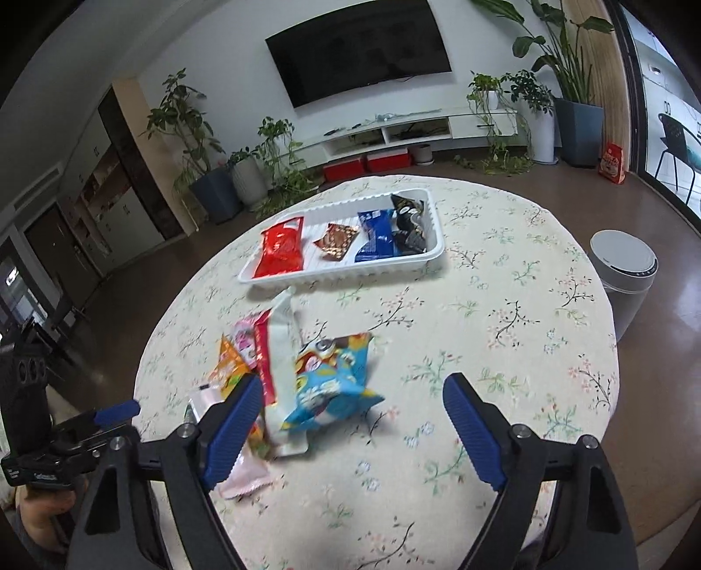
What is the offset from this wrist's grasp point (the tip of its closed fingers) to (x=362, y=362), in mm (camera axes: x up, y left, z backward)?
(-7, -7, -70)

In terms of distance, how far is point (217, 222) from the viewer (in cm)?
230.1

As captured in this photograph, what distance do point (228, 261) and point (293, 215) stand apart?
6.25 inches

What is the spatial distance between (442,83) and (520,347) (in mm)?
2185

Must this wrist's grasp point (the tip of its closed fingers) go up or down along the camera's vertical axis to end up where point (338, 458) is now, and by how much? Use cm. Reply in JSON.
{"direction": "down", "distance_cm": 7.1}

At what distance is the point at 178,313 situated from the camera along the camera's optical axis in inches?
16.19

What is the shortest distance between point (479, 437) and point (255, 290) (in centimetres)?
36.0

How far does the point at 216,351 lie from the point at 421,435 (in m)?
0.264

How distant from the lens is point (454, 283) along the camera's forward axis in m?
0.255

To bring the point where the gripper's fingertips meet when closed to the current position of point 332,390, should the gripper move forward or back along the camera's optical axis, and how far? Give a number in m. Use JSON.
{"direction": "forward", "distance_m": 0.023}

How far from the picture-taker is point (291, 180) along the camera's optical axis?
191.6 centimetres

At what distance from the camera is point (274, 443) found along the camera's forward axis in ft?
0.554

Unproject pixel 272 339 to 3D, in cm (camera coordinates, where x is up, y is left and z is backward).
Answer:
(-3.0, 7.0, -23.0)

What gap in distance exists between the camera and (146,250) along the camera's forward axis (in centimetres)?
278.4

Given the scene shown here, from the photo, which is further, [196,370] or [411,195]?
[411,195]

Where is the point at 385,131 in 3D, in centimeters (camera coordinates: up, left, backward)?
(125.1, -24.6, -163.7)

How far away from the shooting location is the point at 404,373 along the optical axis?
204mm

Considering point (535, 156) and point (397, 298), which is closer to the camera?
point (397, 298)

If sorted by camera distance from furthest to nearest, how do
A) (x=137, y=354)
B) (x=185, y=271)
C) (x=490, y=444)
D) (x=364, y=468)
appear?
(x=185, y=271) > (x=137, y=354) > (x=364, y=468) > (x=490, y=444)

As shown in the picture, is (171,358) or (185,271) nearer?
(171,358)

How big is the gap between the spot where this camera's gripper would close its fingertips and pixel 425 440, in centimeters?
7.9

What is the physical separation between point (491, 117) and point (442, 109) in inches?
16.23

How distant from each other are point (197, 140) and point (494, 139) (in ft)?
8.118

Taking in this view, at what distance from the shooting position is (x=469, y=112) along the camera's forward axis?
1347 millimetres

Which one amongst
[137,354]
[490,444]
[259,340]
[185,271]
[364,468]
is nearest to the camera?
[490,444]

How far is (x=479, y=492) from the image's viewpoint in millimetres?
120

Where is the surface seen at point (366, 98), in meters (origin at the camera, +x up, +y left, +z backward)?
(1.610, -0.116, -1.641)
